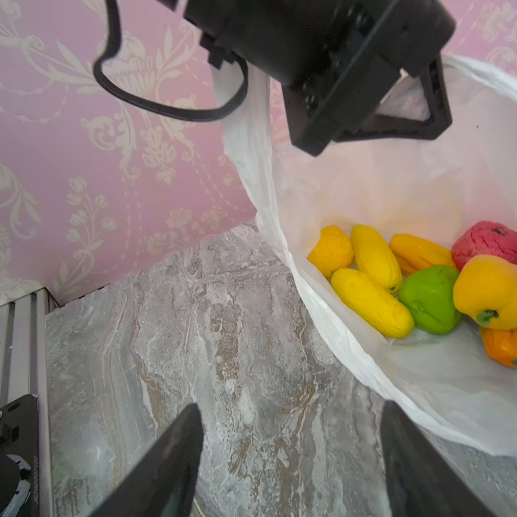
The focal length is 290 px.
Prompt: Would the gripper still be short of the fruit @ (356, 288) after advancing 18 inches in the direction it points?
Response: no

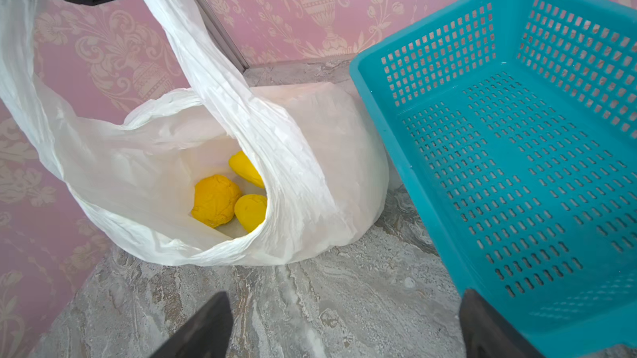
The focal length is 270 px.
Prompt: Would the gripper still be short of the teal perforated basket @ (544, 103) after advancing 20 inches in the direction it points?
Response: no

